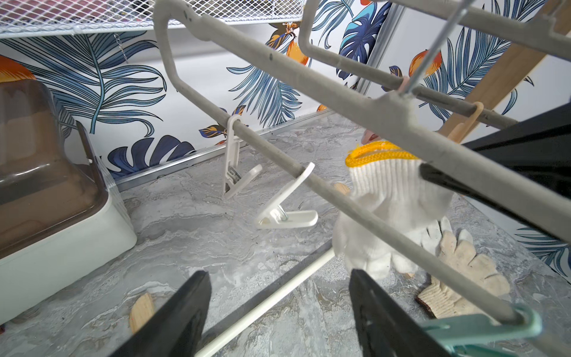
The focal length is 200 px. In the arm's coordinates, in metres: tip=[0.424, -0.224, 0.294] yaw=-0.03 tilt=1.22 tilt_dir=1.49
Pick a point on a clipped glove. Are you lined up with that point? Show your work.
Clipped glove: at (439, 298)
Spot straight below the gripper: (253, 338)
Offset right in the picture ≈ 0.328 m
Offset up in the picture ≈ 0.056 m
Picture right, in the arm's axes = (cos(yaw), sin(yaw)) = (cos(-0.03), sin(-0.03)) = (1.000, -0.030)
Picture up, in the arm's axes = (-sin(yaw), cos(yaw)) = (0.030, 1.000)
Move = offset right × picture right + offset up × picture up = 0.328 × (1.000, -0.030) + 0.056 × (0.030, 1.000) = (0.330, 0.046) m
Goal = tip + move = (0.424, -0.224) + (0.330, 0.046) = (0.754, -0.178) m
Length of the move = √(0.330² + 0.046²) = 0.333 m
Lined up (within 0.02 m)? 0.333 ≥ 0.02, so no
